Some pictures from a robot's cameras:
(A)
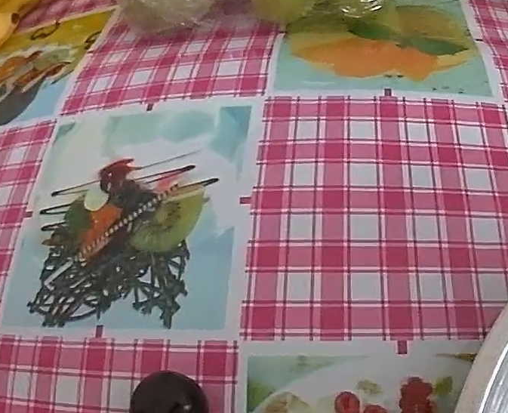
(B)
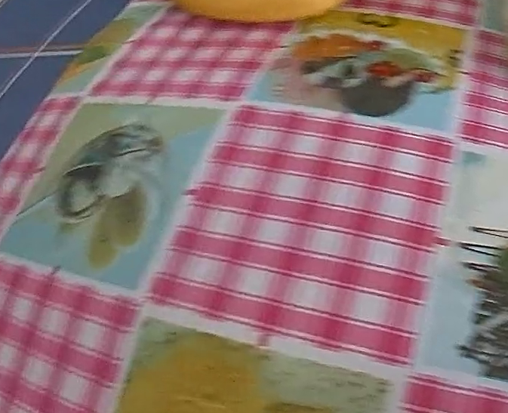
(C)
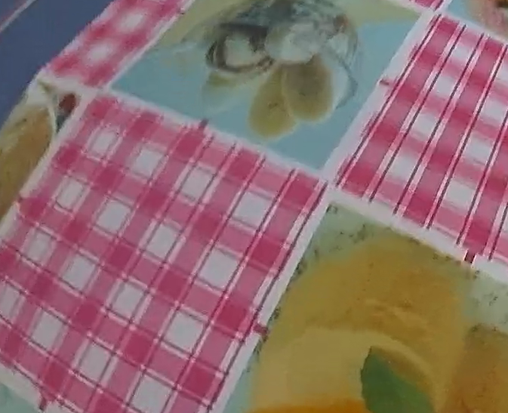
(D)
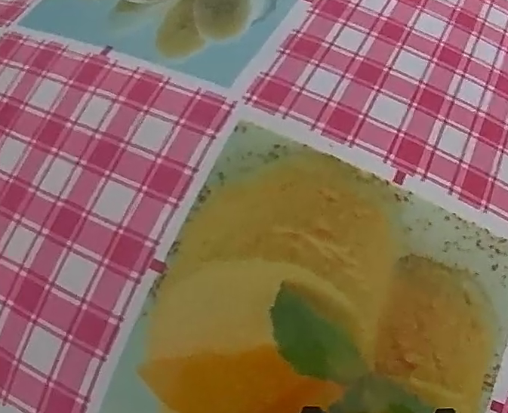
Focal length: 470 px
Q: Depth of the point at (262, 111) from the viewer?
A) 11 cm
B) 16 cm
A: B
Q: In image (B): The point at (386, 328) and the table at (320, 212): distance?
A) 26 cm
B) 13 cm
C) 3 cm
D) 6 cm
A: D
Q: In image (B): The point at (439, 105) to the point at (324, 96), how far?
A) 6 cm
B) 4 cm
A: A
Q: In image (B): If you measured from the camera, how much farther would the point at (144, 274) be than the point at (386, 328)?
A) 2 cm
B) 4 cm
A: B
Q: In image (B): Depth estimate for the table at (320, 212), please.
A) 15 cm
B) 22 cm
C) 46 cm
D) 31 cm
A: B
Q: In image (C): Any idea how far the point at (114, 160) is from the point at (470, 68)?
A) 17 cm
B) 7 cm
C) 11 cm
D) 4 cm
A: A
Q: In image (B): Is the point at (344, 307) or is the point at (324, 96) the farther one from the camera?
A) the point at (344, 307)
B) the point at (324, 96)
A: B
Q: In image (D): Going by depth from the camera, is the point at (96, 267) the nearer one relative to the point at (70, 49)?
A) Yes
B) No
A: A
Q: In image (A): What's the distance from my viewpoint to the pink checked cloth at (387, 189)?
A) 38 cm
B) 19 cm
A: B
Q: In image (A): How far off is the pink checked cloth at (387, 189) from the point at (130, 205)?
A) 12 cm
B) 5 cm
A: A
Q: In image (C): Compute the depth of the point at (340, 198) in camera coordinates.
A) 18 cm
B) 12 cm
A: A
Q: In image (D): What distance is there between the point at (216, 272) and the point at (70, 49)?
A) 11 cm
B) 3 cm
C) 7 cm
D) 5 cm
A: A
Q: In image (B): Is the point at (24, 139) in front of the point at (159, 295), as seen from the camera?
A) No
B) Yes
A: A
